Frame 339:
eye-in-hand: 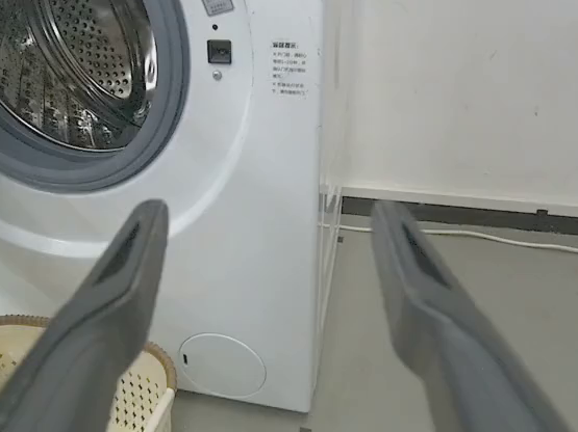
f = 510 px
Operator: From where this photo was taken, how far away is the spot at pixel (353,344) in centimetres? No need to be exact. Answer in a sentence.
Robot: From where the picture was taken, the spot at pixel (353,344) is about 81 cm away.
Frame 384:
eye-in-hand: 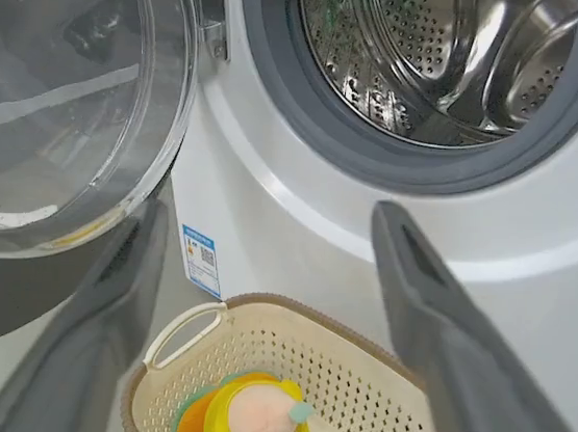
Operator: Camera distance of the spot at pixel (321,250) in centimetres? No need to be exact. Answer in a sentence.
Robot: The photo places the spot at pixel (321,250) at a depth of 58 cm.
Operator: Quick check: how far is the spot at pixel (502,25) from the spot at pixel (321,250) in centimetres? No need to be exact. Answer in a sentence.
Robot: The distance separating the spot at pixel (502,25) and the spot at pixel (321,250) is roughly 43 cm.
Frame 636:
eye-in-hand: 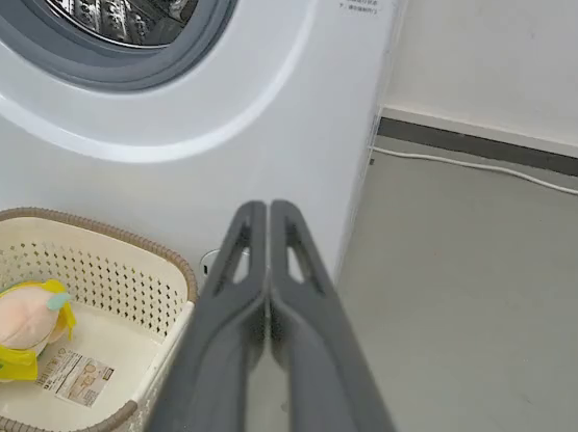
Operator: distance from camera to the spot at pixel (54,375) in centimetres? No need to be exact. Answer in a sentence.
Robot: The distance between the lens and the spot at pixel (54,375) is 60 cm.
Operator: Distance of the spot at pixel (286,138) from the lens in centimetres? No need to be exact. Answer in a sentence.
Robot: From the lens, the spot at pixel (286,138) is about 48 cm away.
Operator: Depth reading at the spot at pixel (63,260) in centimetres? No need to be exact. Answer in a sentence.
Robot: The spot at pixel (63,260) lies at roughly 64 cm from the camera.
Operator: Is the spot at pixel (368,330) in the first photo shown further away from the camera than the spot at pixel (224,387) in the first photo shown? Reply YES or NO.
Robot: YES
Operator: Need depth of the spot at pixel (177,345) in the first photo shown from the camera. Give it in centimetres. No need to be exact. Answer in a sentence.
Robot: The spot at pixel (177,345) in the first photo shown has a depth from the camera of 64 cm.
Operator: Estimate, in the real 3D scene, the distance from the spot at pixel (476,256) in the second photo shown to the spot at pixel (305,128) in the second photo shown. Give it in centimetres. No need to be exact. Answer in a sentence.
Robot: The distance from the spot at pixel (476,256) in the second photo shown to the spot at pixel (305,128) in the second photo shown is 21 cm.
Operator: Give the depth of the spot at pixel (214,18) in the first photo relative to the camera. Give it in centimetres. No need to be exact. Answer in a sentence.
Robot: The spot at pixel (214,18) in the first photo lies at roughly 44 cm from the camera.
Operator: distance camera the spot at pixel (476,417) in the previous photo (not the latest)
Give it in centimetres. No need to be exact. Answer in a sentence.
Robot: The depth of the spot at pixel (476,417) in the previous photo (not the latest) is 7 cm.
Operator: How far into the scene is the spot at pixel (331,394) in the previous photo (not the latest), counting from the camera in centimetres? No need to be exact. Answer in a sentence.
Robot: The camera is separated from the spot at pixel (331,394) in the previous photo (not the latest) by 61 cm.
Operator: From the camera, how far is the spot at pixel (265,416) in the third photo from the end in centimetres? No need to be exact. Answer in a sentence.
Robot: The spot at pixel (265,416) in the third photo from the end sits 69 cm from the camera.
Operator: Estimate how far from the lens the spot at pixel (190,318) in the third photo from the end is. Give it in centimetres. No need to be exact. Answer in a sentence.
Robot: From the lens, the spot at pixel (190,318) in the third photo from the end is about 61 cm away.
